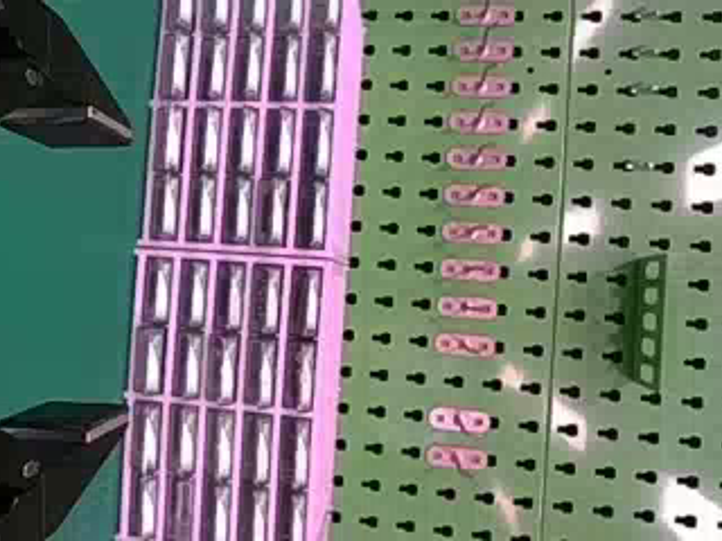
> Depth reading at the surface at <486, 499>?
0.652 m
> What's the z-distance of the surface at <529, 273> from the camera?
0.649 m
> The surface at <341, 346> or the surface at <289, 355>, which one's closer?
The surface at <289, 355>
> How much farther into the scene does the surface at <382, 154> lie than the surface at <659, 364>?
0.113 m
